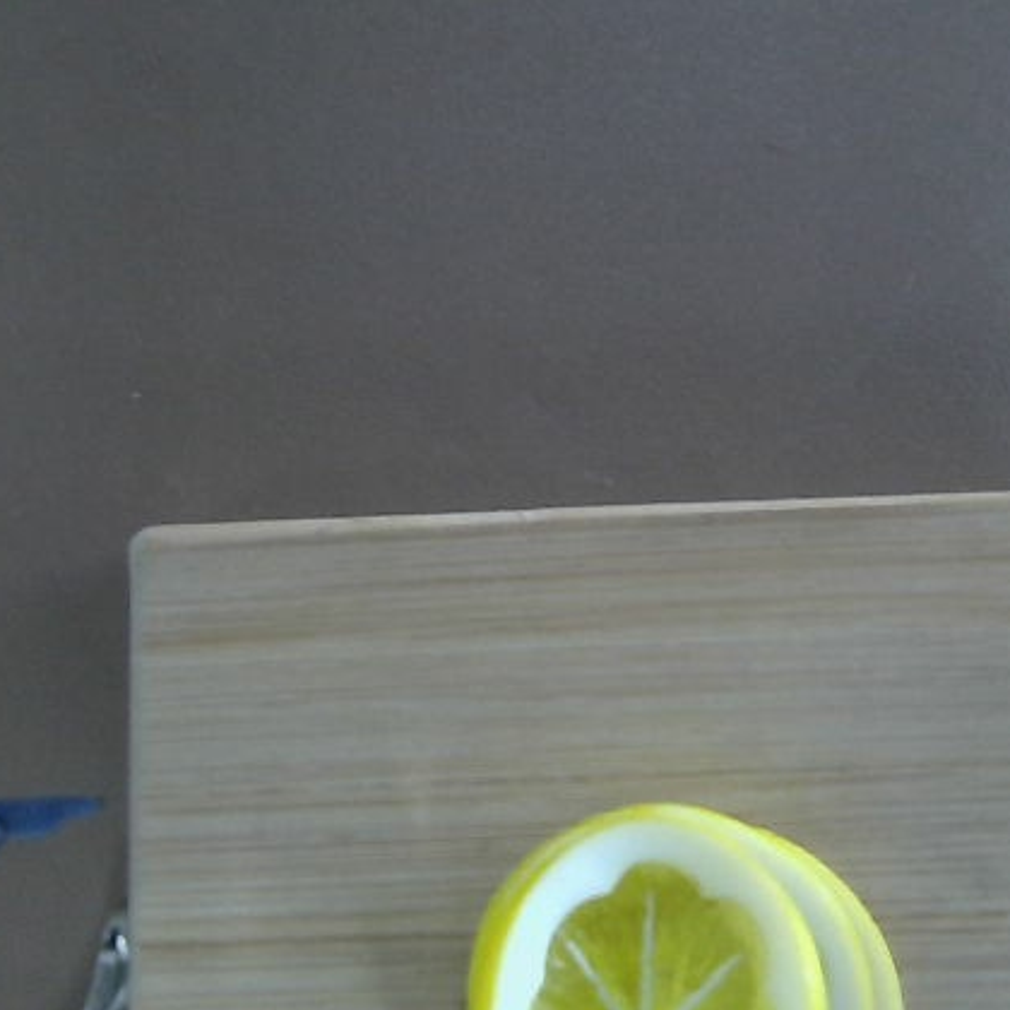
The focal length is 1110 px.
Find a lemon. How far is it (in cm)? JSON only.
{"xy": [645, 958], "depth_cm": 13.7}
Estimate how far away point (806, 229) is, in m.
0.20
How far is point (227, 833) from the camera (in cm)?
17.7
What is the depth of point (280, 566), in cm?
18.0
